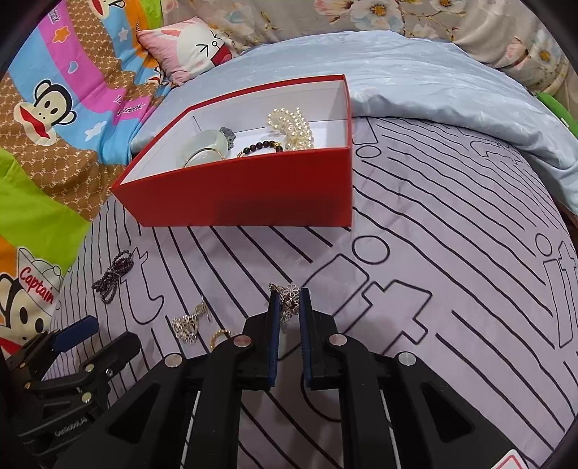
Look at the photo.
### Which sits in front relative to the camera, the surface at <114, 217> or the surface at <154, 363>? Reply in plain English.
Going with the surface at <154, 363>.

### Check which of the surface at <311, 311> and the surface at <387, 106> is farther from the camera. Reply in plain English.
the surface at <387, 106>

### Distance between the surface at <154, 363> and the surface at <333, 323> please
(Unit: cm) Reply in plain English.
Best guess: 14.0 centimeters.

### closest to cam between the surface at <333, 323> and the surface at <430, 132>? Reply in plain English.
The surface at <333, 323> is nearer the lens.

### What's the camera's distance to the surface at <408, 303> (cm)? Reply in plain English.
Depth: 11.8 centimeters.

### How far do you reckon the surface at <430, 132> is from the surface at <311, 311> (cm)? Reply in plain English.
It's about 25.4 centimeters.

